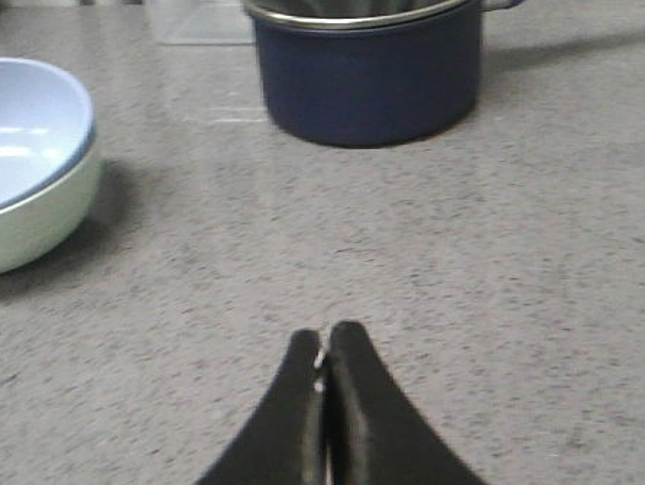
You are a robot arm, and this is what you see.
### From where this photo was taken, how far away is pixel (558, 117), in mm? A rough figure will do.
about 474 mm

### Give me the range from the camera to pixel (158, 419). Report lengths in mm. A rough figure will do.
about 312 mm

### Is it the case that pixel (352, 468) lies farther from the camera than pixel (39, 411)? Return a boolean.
false

